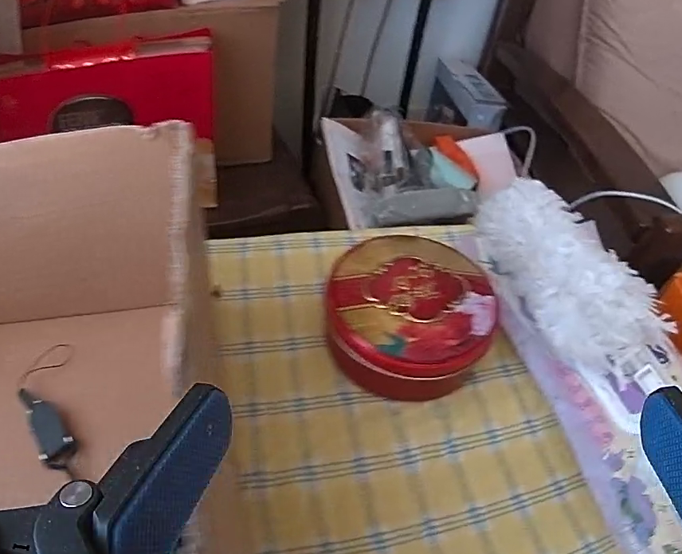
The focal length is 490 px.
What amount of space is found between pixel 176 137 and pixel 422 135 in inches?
25.10

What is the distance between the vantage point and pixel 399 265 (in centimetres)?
32.0

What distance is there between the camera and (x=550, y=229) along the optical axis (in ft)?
1.08

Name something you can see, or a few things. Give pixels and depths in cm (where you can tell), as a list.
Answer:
- red round tin (411,325): 28.8 cm
- desk (407,500): 25.9 cm
- cardboard box (1,245)
- black key fob (48,429): 24.8 cm

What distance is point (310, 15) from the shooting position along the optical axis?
0.77 m

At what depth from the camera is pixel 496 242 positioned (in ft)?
1.23

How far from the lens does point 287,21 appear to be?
87.2 centimetres

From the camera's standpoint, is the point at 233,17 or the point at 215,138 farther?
the point at 215,138

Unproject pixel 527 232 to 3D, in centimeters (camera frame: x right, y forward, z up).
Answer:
(13.7, 34.4, 3.3)

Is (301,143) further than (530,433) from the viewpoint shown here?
Yes

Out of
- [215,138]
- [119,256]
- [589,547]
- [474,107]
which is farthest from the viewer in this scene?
[474,107]

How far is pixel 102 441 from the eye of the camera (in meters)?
0.26

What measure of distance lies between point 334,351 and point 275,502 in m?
0.11

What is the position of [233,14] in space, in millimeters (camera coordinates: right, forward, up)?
(-157, 583, 342)

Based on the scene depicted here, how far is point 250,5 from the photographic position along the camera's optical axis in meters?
0.58

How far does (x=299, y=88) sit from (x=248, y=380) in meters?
0.80

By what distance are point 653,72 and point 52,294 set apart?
40.59 inches

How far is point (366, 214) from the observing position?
0.64 metres
